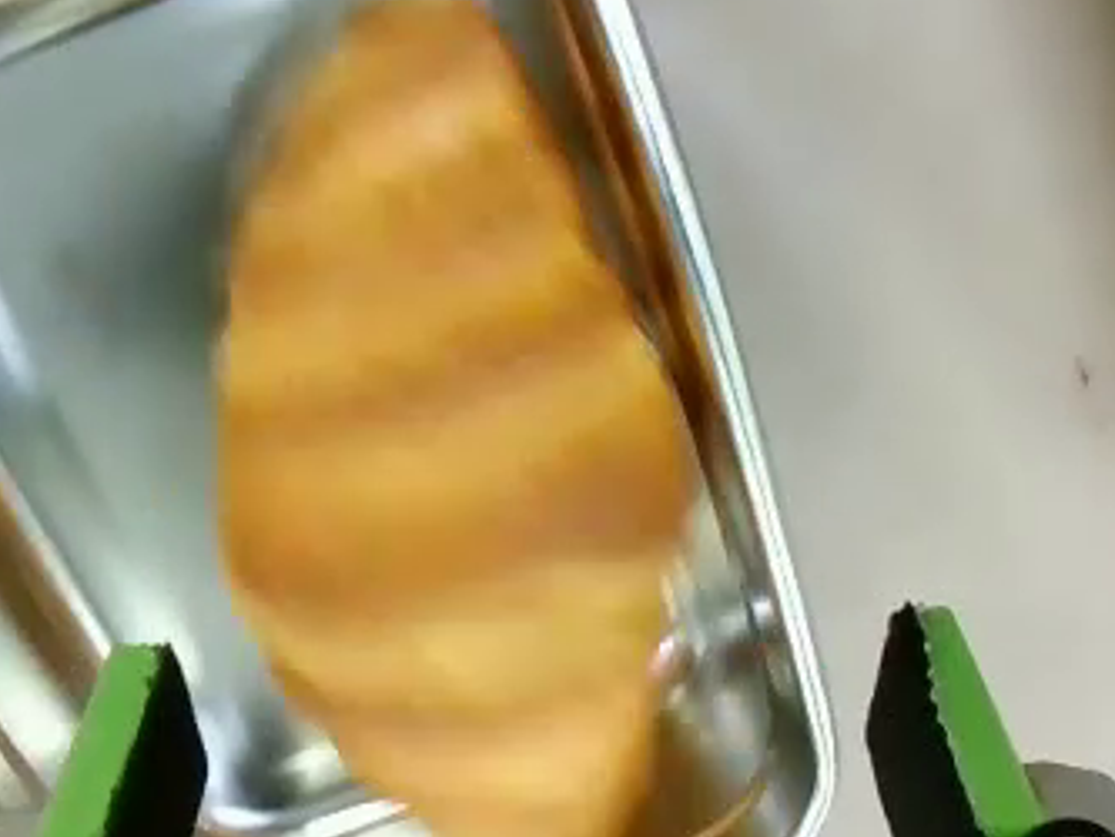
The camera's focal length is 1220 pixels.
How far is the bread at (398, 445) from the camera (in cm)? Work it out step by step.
Real span: about 6.4 cm
Edges: (220, 449), (692, 439)
Span in pixels = sqrt((692 - 220)^2 + (449 - 439)^2) = 472 px
Distance = focal length * real span / span in pixels = 1220 * 6.4 / 472 = 16.5 cm
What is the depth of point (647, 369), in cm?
16.0
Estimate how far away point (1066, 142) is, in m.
0.214
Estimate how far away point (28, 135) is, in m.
0.183
